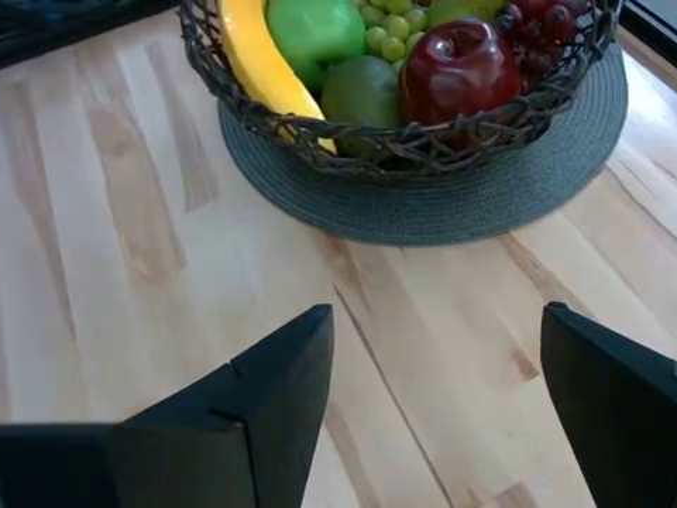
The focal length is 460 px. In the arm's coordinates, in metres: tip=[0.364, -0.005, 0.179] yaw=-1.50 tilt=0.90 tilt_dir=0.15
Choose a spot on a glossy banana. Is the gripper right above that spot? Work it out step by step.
Glossy banana: at (260, 64)
Spot straight below the gripper: (457, 447)
Gap right in the picture: about -0.122 m
Gap up in the picture: about 0.234 m
Picture right, in the arm's axes = (cos(yaw), sin(yaw)) = (cos(-1.50), sin(-1.50)) = (0.071, -0.997)
Picture up, in the arm's axes = (-sin(yaw), cos(yaw)) = (0.997, 0.071)
Move = gap right * picture right + gap up * picture up = -0.122 * (0.071, -0.997) + 0.234 * (0.997, 0.071) = (0.225, 0.138) m
New position = tip + move = (0.364, -0.005) + (0.225, 0.138) = (0.589, 0.133) m
Length of the move = sqrt(0.225^2 + 0.138^2) = 0.264 m
Lined up (within 0.02 m)? 0.264 >= 0.02, so no
